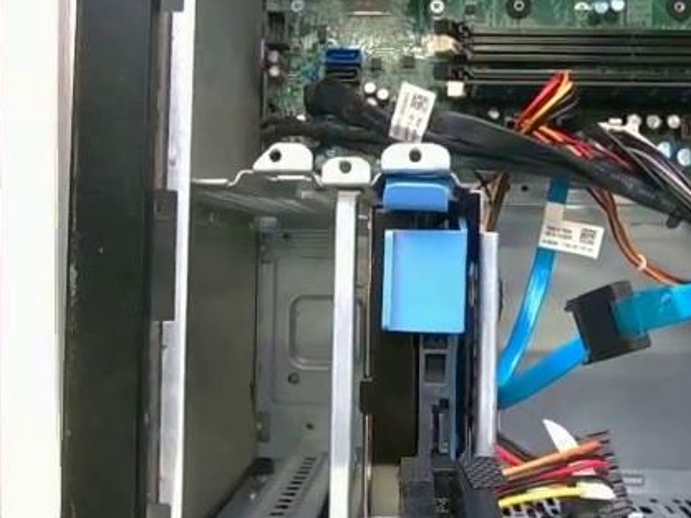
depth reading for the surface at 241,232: 298 millimeters
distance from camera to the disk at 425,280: 167 millimeters
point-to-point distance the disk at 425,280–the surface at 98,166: 83 millimeters
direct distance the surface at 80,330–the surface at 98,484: 36 millimeters
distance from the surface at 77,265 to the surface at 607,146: 193 millimeters
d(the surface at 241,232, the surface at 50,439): 156 millimeters
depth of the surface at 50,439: 352 millimeters
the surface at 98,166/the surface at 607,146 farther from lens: The surface at 607,146
